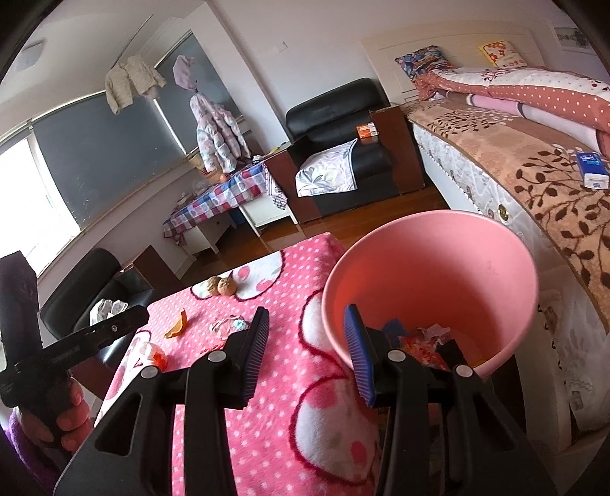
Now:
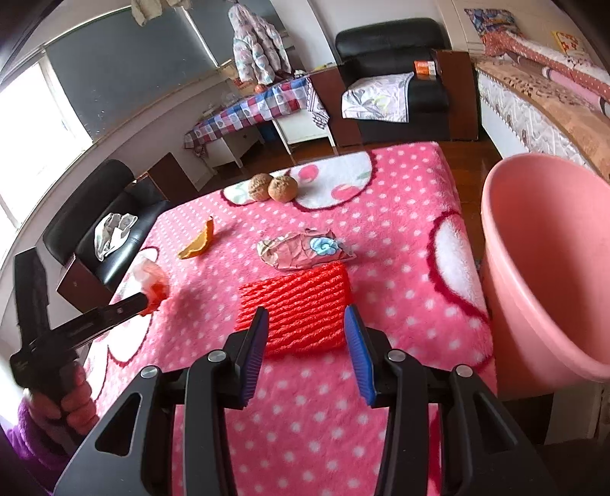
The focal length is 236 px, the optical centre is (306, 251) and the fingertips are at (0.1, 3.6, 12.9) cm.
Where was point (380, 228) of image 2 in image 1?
[279, 308]
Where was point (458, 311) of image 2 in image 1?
[307, 353]
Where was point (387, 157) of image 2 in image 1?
[292, 253]
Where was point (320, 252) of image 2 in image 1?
[238, 328]
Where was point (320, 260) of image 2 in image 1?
[236, 333]
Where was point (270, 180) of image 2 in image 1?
[218, 281]
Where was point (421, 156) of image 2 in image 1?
[314, 247]
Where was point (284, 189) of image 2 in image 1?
[226, 288]
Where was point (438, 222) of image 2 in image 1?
[308, 299]
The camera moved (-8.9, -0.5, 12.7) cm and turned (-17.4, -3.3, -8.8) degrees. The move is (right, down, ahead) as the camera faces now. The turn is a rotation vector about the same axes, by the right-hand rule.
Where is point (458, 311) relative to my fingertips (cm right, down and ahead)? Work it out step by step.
Match in image 1: (307, 353)
Lens distortion: too large to triangulate
Depth ≈ 12.0 cm
Right of the camera ≈ 9.4 cm
Down from the camera ≈ 3.7 cm
From the fingertips = (right, down, depth) - fingertips = (9.4, 3.7, 12.0) - (0.1, 3.6, 12.9) = (9.3, 0.1, -0.9) cm
Between the fingers? no
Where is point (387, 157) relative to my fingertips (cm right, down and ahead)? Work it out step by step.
Match in image 1: (292, 253)
Lens distortion: too large to triangulate
Depth ≈ 25.3 cm
Right of the camera ≈ 9.7 cm
Down from the camera ≈ -11.3 cm
From the fingertips = (right, down, depth) - fingertips = (9.7, -11.3, 25.3) - (0.1, 3.6, 12.9) = (9.6, -14.9, 12.4) cm
Between the fingers? no
